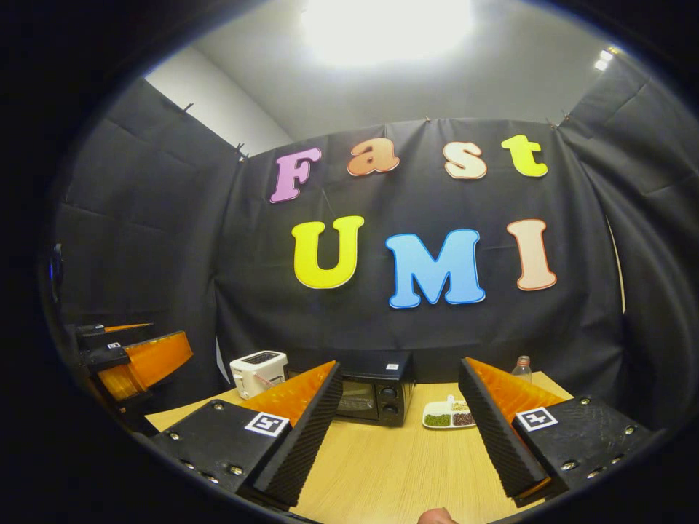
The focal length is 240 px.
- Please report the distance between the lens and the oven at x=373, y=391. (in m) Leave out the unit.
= 0.487
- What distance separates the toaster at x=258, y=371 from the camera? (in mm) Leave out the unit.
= 618
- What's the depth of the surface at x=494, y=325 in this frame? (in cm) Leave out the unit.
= 65.0
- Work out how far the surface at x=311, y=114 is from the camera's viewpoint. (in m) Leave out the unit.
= 2.237
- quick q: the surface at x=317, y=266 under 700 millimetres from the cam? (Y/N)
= N.
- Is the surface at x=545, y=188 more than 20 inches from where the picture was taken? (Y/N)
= Y.
